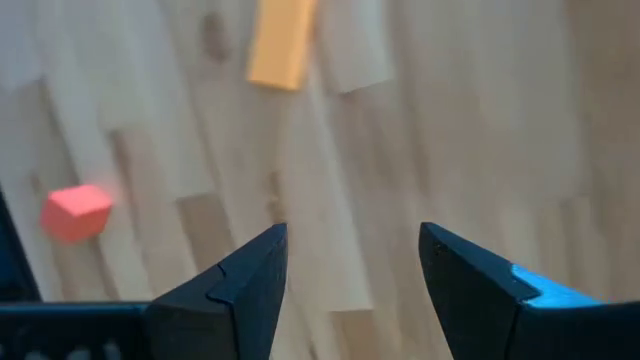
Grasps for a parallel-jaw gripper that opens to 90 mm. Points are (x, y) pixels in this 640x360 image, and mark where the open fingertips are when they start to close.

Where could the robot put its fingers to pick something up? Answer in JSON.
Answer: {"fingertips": [[68, 179], [113, 221]]}

